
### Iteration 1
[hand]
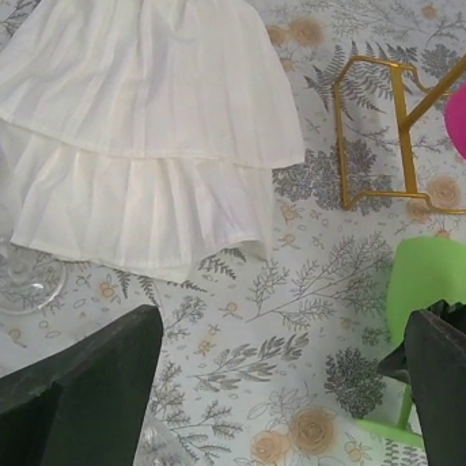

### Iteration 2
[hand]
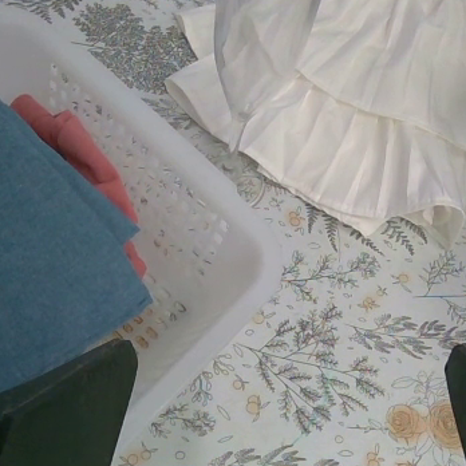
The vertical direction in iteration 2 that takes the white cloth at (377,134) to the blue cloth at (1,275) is down.
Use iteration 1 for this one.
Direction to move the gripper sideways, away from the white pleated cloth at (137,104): right.
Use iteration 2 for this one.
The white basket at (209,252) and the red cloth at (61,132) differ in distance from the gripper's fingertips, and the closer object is the white basket.
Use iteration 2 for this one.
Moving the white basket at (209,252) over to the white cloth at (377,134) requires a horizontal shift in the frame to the right.
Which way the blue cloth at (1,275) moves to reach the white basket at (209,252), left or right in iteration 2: right.
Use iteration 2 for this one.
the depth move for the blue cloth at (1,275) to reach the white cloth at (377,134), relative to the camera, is farther
